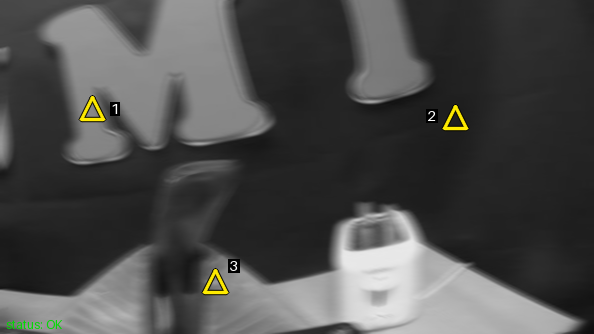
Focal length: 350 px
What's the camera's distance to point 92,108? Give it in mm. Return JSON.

{"estimate_mm": 501}

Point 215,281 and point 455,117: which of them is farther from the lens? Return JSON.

{"estimate": "point 455,117"}

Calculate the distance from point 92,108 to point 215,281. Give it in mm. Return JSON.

{"estimate_mm": 526}

